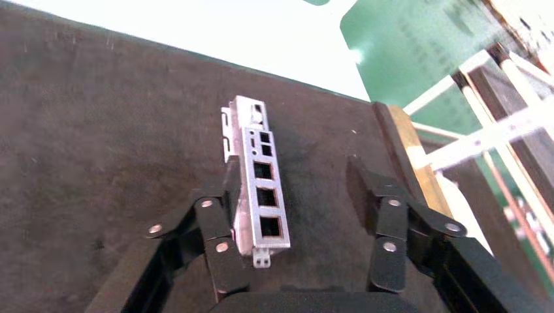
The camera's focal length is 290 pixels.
[INFO] farther item, the black container at pixel x=98, y=143 vs the point at x=215, y=108: The point at x=215, y=108
[INFO] closer to viewer the point at x=518, y=270 vs the point at x=393, y=272: The point at x=393, y=272
[INFO] Euclidean the black container at pixel x=98, y=143–the point at x=518, y=270: 1513mm
[INFO] estimated depth of the point at x=503, y=106: 805mm
[INFO] relative depth the point at x=293, y=134 wrt the point at x=236, y=102: 43mm
[INFO] the point at x=215, y=108 to the point at x=293, y=134 straight line: 80mm
[INFO] range the point at x=236, y=102 to the point at x=503, y=106: 893mm
[INFO] camera-to-point at x=266, y=21 distance: 552mm
